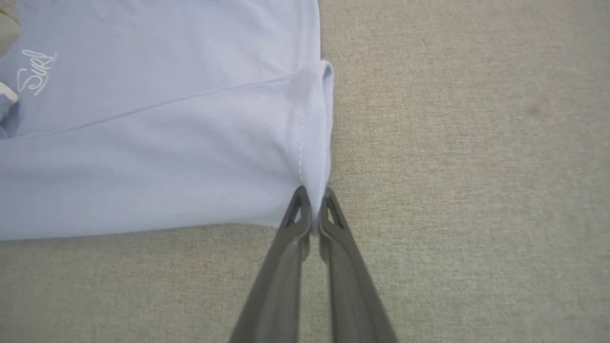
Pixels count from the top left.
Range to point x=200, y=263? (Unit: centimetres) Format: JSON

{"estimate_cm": 15.5}

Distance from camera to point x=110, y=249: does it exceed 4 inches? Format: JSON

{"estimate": true}

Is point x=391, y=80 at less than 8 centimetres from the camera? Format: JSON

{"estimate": false}

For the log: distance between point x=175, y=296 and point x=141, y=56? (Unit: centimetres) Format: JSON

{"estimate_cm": 21.3}

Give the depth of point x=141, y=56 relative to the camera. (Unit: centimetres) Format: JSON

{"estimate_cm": 21.7}

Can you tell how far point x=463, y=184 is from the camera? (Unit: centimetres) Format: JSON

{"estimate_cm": 14.6}

